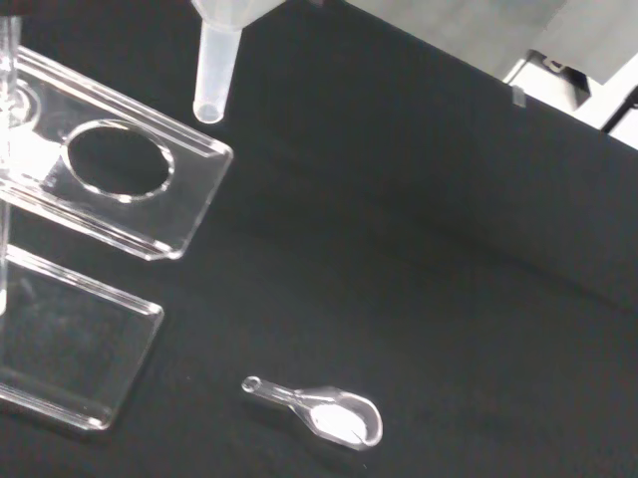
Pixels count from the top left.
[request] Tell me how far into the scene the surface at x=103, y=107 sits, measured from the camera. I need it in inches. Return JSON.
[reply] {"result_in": 20.5}
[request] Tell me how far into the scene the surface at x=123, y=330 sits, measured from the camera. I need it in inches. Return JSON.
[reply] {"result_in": 16.5}
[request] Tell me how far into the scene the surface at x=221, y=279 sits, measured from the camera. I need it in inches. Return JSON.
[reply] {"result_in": 18.8}
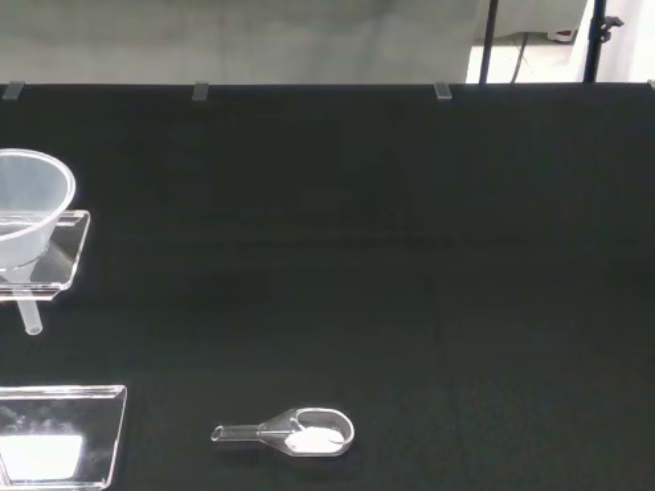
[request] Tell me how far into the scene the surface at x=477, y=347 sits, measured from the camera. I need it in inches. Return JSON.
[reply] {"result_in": 27.3}
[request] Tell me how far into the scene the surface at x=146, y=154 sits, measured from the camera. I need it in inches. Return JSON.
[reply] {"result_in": 35.8}
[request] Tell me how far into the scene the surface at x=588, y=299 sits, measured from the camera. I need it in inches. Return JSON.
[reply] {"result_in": 29.5}
